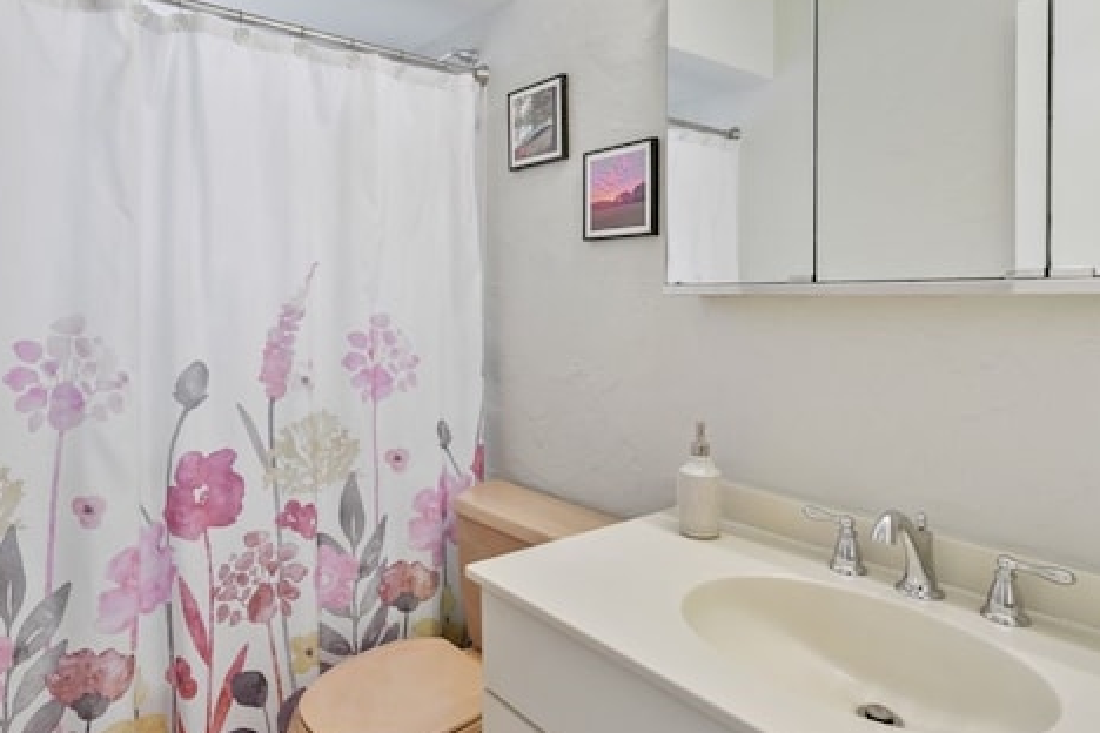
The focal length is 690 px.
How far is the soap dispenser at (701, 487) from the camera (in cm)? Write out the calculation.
Opposite edges: (698, 420), (698, 540)
Real span ≈ 21.7 cm
Span in the image = 540 − 420 = 120 px
Depth = focal length × real span / span in the image = 690 × 21.7 / 120 = 124.8 cm
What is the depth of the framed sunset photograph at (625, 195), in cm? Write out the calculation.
Opposite edges: (620, 143), (620, 238)
Real span ≈ 21.3 cm
Span in the image = 238 − 143 = 95 px
Depth = focal length × real span / span in the image = 690 × 21.3 / 95 = 154.7 cm
